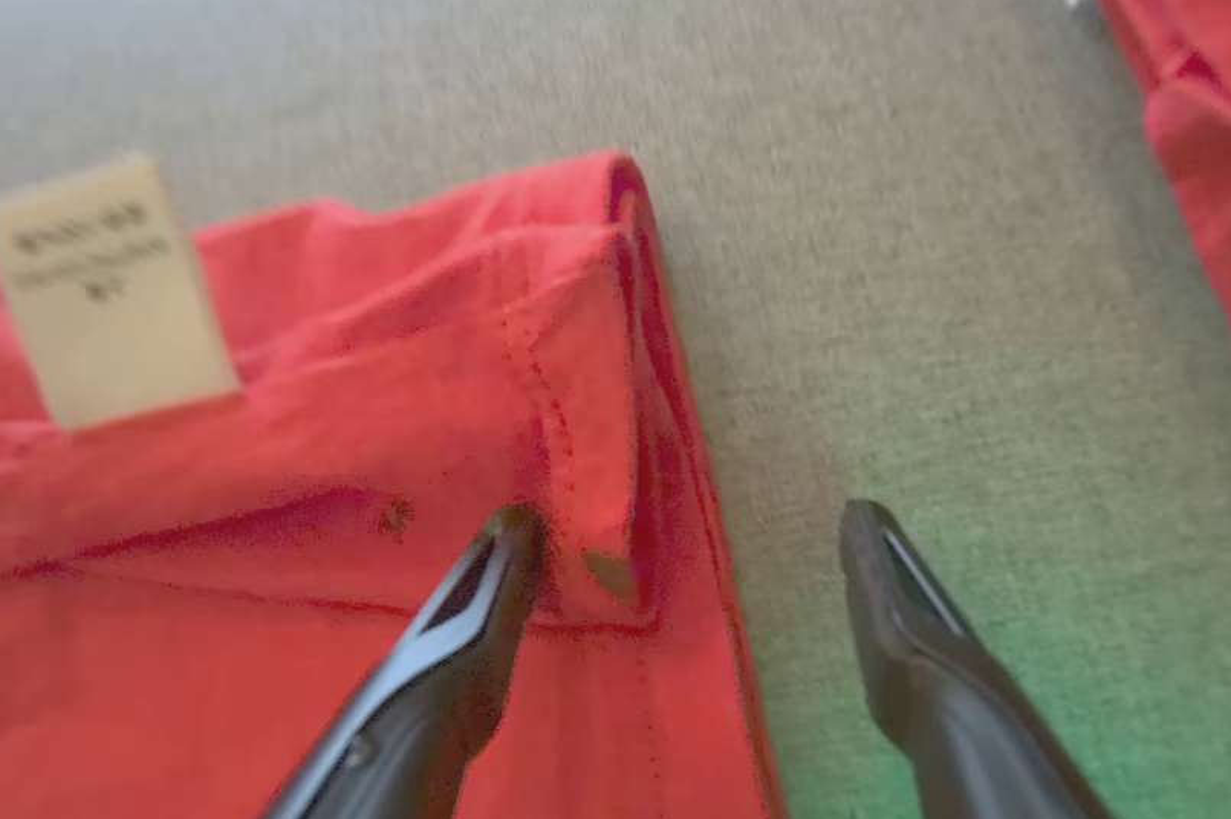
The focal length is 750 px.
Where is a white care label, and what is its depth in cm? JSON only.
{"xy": [98, 266], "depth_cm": 10.0}
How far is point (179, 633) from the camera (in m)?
0.12
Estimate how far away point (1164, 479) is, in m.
0.10
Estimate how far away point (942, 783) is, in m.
0.07
